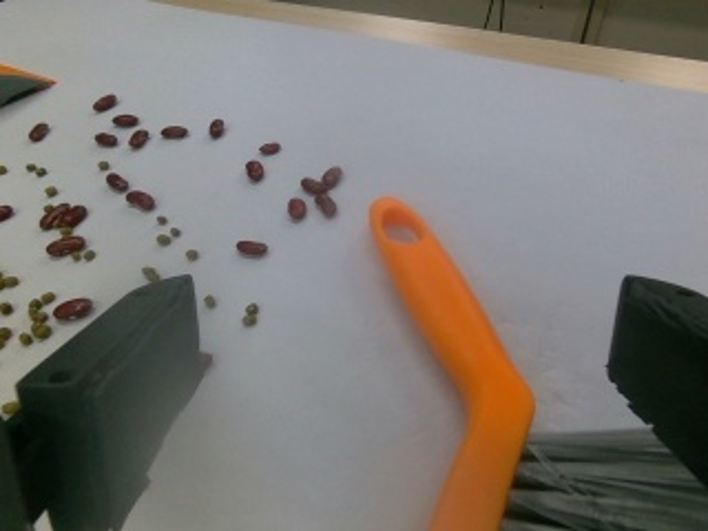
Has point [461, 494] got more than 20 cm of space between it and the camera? Nope
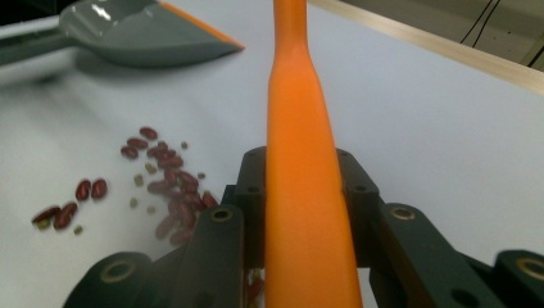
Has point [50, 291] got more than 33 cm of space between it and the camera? Nope
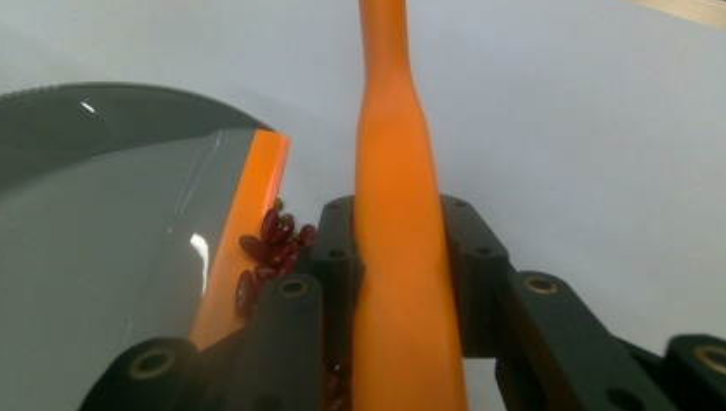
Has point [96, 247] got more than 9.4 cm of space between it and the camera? Yep
